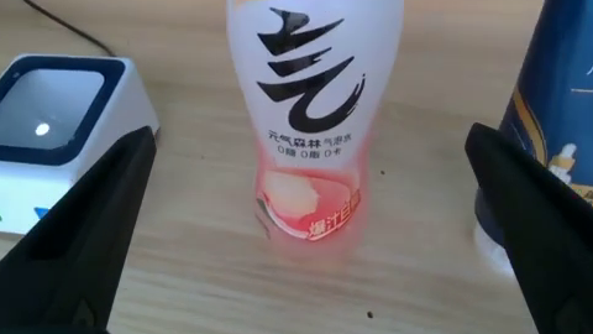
**What distance is the spot at (300, 222) from the camera at? Use cm. No need to be exact. Digits only.**
19

**Give me the depth of the spot at (541, 252). Use cm. No need to be exact. Digits only.**
9

**How far from the camera would you say the spot at (404, 301) is? Use cm. No need to be exact. Digits only.**
22

**From the camera, how far is the spot at (482, 92)? Use cm. No need to be exact. Digits only.**
33

